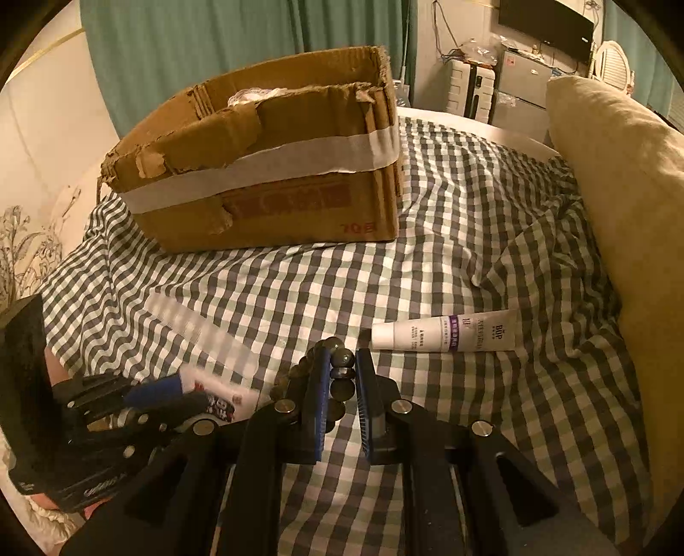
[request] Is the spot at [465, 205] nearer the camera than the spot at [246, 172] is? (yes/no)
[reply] No
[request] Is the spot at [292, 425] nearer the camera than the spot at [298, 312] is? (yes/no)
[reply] Yes
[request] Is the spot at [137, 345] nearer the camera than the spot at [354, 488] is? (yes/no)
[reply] No
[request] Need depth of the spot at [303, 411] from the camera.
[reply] About 0.079 metres
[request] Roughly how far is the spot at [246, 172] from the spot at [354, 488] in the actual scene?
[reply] About 0.228 metres
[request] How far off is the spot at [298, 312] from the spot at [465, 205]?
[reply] About 0.211 metres
